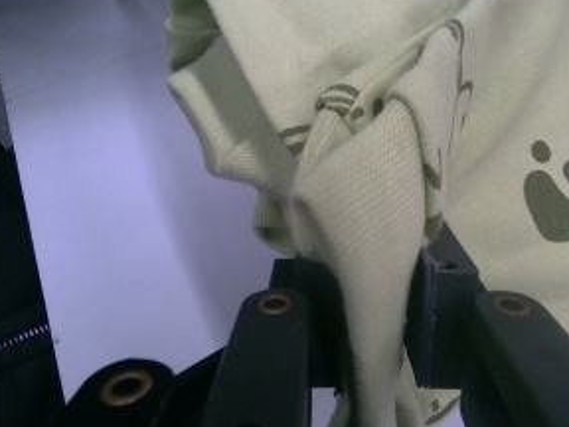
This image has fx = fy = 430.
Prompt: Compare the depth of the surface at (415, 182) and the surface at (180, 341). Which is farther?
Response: surface at (180, 341)

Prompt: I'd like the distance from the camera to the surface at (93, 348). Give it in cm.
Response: 20.3

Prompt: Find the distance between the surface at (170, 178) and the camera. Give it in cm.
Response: 23.4

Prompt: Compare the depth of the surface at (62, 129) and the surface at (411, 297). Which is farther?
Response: surface at (62, 129)

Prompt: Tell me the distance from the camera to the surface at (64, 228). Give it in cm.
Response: 22.9

